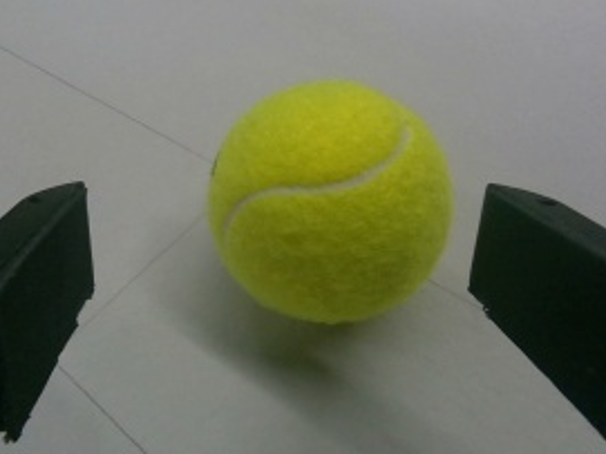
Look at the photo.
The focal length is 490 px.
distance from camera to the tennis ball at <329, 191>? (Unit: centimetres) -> 10.9 centimetres
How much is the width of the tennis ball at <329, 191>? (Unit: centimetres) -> 6.0 centimetres
